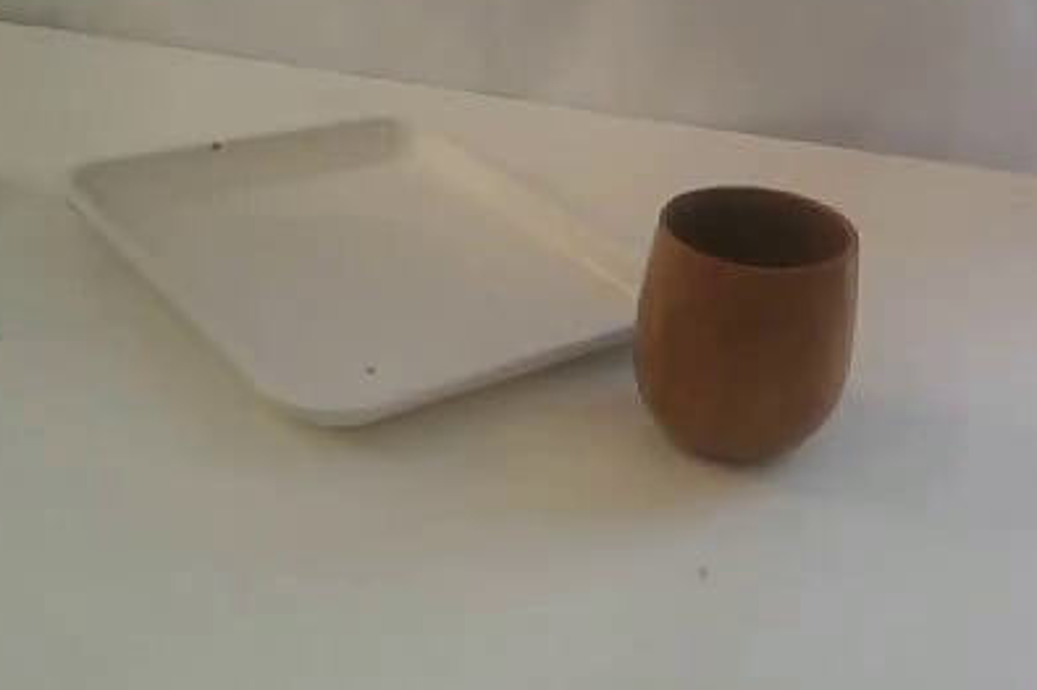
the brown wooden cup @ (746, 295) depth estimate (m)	0.396
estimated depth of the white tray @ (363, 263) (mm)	540
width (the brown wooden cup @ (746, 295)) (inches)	2.8
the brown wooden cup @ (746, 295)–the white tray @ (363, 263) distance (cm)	21.2
